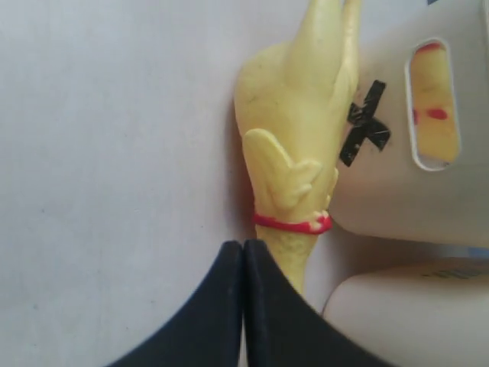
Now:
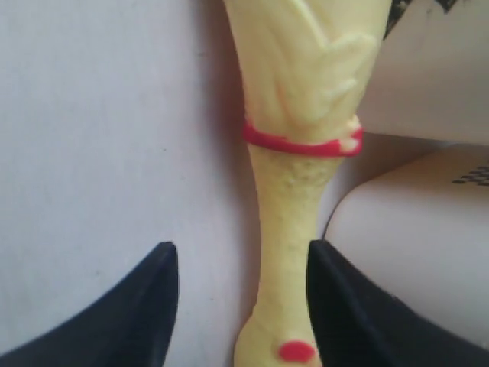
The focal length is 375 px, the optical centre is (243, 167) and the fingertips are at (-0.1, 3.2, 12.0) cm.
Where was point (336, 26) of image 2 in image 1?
[298, 156]
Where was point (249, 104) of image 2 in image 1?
[254, 199]
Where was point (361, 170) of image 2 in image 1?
[353, 266]
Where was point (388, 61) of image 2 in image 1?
[352, 182]
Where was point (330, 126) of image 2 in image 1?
[301, 213]
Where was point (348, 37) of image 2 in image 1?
[304, 162]
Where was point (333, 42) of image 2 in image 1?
[296, 164]
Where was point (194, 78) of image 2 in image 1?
[224, 185]
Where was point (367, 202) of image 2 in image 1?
[357, 288]
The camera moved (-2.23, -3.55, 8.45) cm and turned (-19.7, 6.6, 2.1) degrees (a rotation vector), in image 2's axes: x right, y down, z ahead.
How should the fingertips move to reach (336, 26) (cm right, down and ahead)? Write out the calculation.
In image 1: (298, 156)
Lens distortion: small
With the camera's turn undone = (298, 156) rotated by (19.7, -6.6, -2.1) degrees = (253, 20)
Disparity in x = 253 - 336 = -83 px
Pixels from centre = 253 - 243 = 10 px
Depth = (focal length · move right - pixels from centre · move ahead) / disparity = (375 · (-2.23) - 10 · 8.45) / (-83) = (-836.25 - 84.5) / (-83) = -920.75 / (-83) = 11.1 cm
Right of the camera = (x - centre x) · depth / focal length = (336 - 243) · 11.1 / 375 = 2.8 cm
Down from the camera = (y - centre y) · depth / focal length = (26 - 167) · 11.1 / 375 = -4.2 cm
From the fingertips = (right, down, depth) - fingertips = (2.8, -4.2, 11.1) - (-0.1, 3.2, 12.0) = (2.9, -7.4, -0.9) cm
If I closed now, would that point be between the fingertips? no
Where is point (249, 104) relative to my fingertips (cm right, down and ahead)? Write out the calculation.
In image 1: (254, 199)
Lens distortion: small
With the camera's turn undone = (254, 199) rotated by (19.7, -6.6, -2.1) degrees = (209, 68)
Disparity in x = 209 - 249 = -40 px
Pixels from centre = 209 - 243 = -34 px
Depth = (focal length · move right - pixels from centre · move ahead) / disparity = (375 · (-2.23) - (-34) · 8.45) / (-40) = (-836.25 - (-287.3)) / (-40) = -548.95 / (-40) = 13.7 cm
Right of the camera = (x - centre x) · depth / focal length = (249 - 243) · 13.7 / 375 = 0.2 cm
Down from the camera = (y - centre y) · depth / focal length = (104 - 167) · 13.7 / 375 = -2.3 cm
From the fingertips = (right, down, depth) - fingertips = (0.2, -2.3, 13.7) - (-0.1, 3.2, 12.0) = (0.3, -5.5, 1.7) cm
If I closed now, would that point be between the fingertips? no
